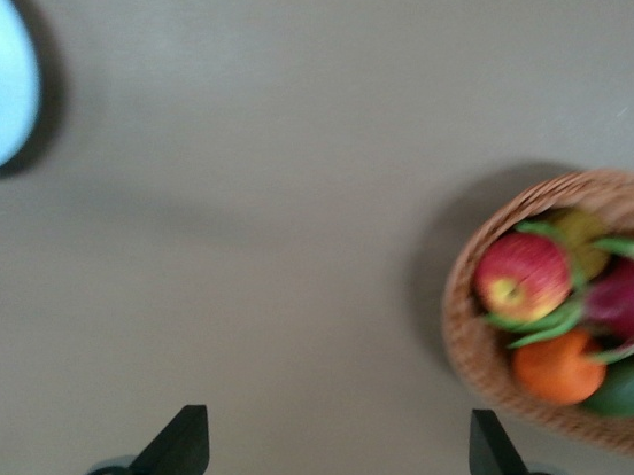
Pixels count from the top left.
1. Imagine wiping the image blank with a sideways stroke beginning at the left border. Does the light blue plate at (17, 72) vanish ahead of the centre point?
Yes
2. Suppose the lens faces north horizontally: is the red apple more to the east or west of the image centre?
East
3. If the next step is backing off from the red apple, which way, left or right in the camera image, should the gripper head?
Left
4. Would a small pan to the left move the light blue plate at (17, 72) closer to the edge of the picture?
No
